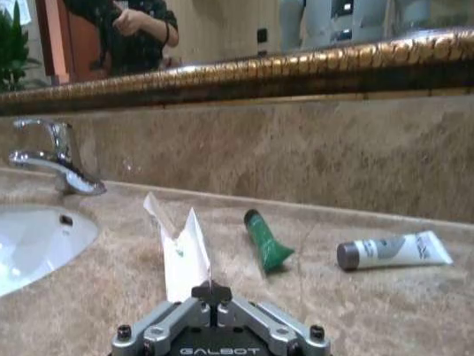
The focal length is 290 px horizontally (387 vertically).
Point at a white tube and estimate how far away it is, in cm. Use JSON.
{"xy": [391, 251], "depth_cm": 29.8}
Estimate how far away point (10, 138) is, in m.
0.892
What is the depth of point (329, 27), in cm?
111.0
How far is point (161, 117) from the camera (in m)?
0.581
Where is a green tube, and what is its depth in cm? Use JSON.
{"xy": [266, 239], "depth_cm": 33.1}
